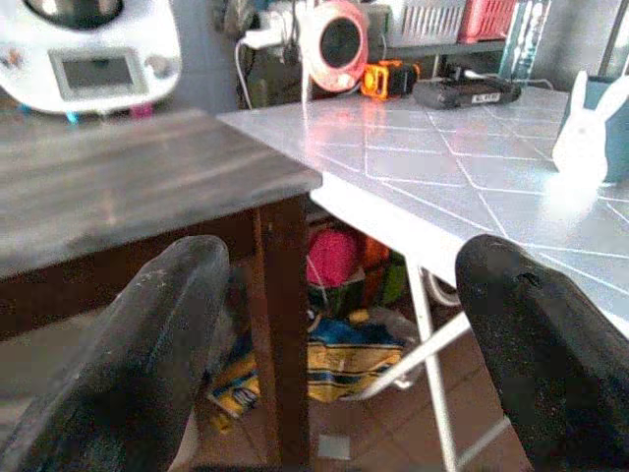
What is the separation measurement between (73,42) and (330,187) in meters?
0.510

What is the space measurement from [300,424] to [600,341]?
70.7cm

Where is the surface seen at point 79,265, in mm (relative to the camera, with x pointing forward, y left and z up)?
(354, 212, -28)

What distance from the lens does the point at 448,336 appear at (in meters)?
0.580

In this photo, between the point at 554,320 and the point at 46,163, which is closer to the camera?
the point at 554,320

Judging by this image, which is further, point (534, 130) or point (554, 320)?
point (534, 130)

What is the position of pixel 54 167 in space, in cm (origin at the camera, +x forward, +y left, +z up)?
(45.4, 30.0, 7.7)

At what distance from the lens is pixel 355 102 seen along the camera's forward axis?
0.755 metres

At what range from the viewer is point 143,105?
653 millimetres

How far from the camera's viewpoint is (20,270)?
11.89 inches

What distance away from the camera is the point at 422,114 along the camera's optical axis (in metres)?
0.677

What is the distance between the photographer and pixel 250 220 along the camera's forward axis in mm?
448

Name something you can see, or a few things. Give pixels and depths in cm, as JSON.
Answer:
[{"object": "white kitchen machine", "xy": [93, 50], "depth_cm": 63.3}, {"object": "dark wooden table", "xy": [148, 181], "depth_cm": 41.7}]

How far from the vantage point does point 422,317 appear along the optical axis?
680 mm

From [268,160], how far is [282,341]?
0.808 ft

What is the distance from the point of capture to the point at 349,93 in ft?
2.650

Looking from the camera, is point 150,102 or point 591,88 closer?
point 591,88

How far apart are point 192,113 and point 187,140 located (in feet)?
0.501
